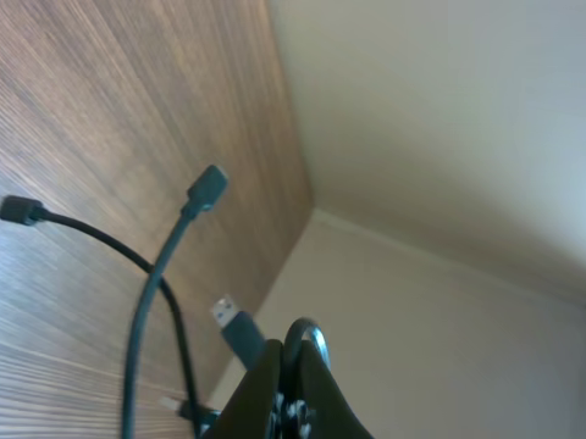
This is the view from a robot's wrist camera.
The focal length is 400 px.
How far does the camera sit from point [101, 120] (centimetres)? 37.4 cm
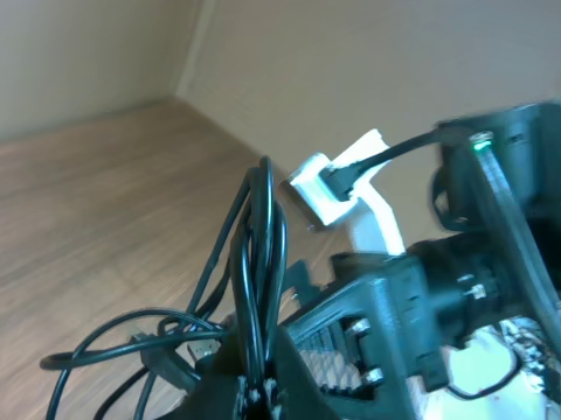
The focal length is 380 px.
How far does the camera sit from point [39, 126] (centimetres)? 62.9 cm
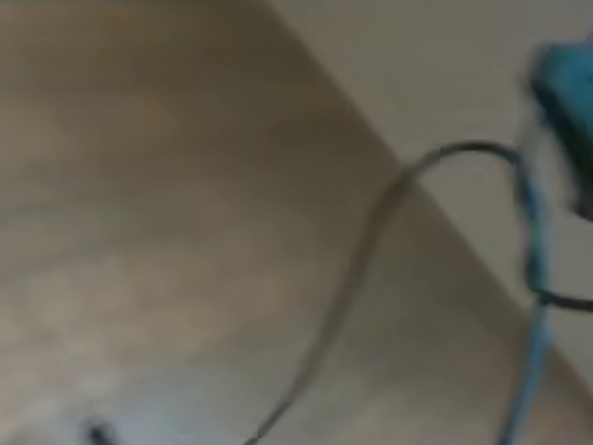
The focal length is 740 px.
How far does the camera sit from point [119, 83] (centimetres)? 70.8 cm
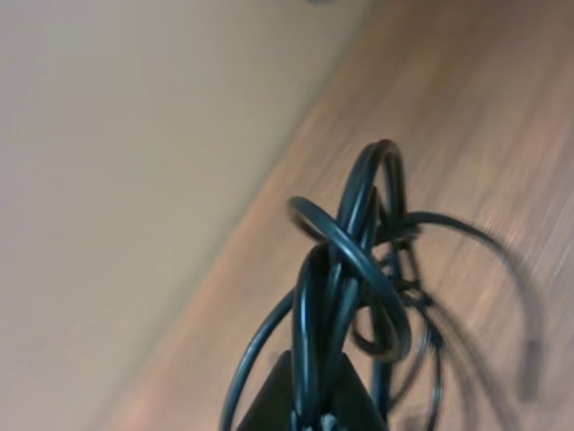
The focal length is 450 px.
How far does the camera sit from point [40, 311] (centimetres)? 52.8 cm
